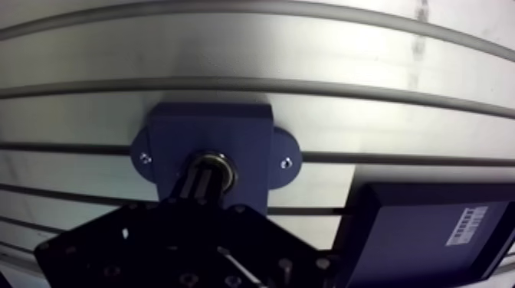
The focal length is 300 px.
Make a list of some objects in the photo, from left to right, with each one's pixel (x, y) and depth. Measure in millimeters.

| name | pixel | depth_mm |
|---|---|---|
| blue mounting block | [264, 157] | 178 |
| dark blue box | [400, 235] | 237 |

